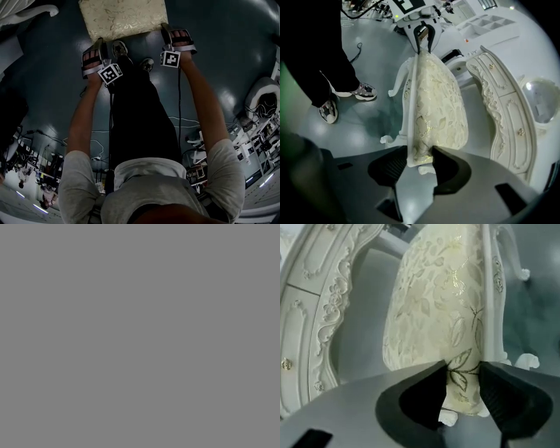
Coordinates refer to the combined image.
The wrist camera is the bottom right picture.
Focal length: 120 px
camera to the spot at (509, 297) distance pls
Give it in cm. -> It's roughly 39.8 centimeters from the lens.
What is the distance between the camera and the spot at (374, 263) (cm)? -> That's 73.3 centimeters.
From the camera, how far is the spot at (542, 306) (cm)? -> I'd say 28.0 centimeters.
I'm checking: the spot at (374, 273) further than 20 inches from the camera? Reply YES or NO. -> YES
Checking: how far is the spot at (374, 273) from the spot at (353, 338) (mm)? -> About 432 millimeters.
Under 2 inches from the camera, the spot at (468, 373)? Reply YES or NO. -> NO
